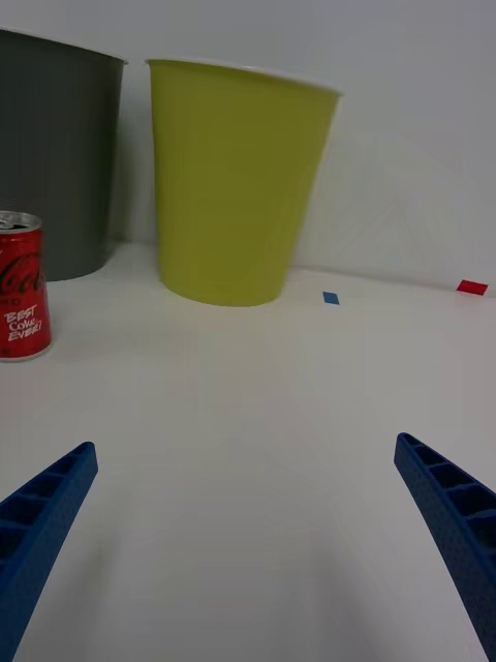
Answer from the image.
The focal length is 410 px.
the gray bin seen at (52, 155) depth (from camera) = 38.5 cm
the can seen at (21, 288) camera distance = 28.5 cm
the light green bin seen at (239, 186) camera depth = 39.3 cm
the surface at (427, 620) observed depth = 18.7 cm
